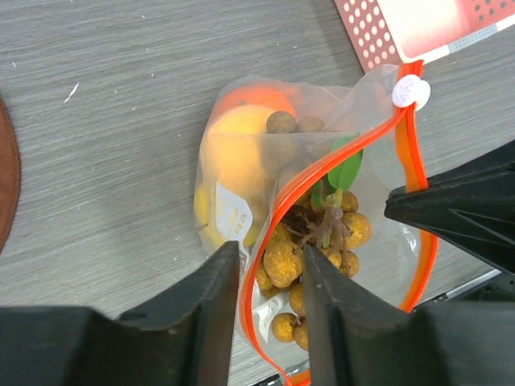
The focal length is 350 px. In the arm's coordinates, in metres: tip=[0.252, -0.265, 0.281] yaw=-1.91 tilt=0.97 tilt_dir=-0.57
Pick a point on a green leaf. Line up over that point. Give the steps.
Green leaf: at (341, 177)
Where the gripper would land: (202, 235)
Gap right in the picture ≈ 0.059 m
Gap up in the picture ≈ 0.041 m
Picture right, in the arm's axes = (cos(yaw), sin(yaw)) = (cos(-1.91), sin(-1.91)) = (-0.333, -0.943)
Picture up, in the arm's axes = (-sin(yaw), cos(yaw)) = (0.943, -0.333)
Move = gap right × picture right + gap up × picture up = 0.059 × (-0.333, -0.943) + 0.041 × (0.943, -0.333) = (0.019, -0.069) m
New position = tip + move = (0.252, -0.265) + (0.019, -0.069) = (0.271, -0.334) m
Length of the move = √(0.019² + (-0.069)²) = 0.072 m
Lined up before the move (within 0.02 m)? 0.072 ≥ 0.02, so no
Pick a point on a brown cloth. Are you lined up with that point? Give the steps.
Brown cloth: at (3, 148)
Where the gripper would land: (202, 235)
Gap right in the picture ≈ -0.192 m
Gap up in the picture ≈ 0.084 m
Picture right, in the arm's axes = (cos(yaw), sin(yaw)) = (cos(-1.91), sin(-1.91)) = (-0.333, -0.943)
Picture up, in the arm's axes = (-sin(yaw), cos(yaw)) = (0.943, -0.333)
Move = gap right × picture right + gap up × picture up = -0.192 × (-0.333, -0.943) + 0.084 × (0.943, -0.333) = (0.143, 0.153) m
New position = tip + move = (0.252, -0.265) + (0.143, 0.153) = (0.395, -0.112) m
Length of the move = √(0.143² + 0.153²) = 0.209 m
Lined up (within 0.02 m)? 0.209 ≥ 0.02, so no
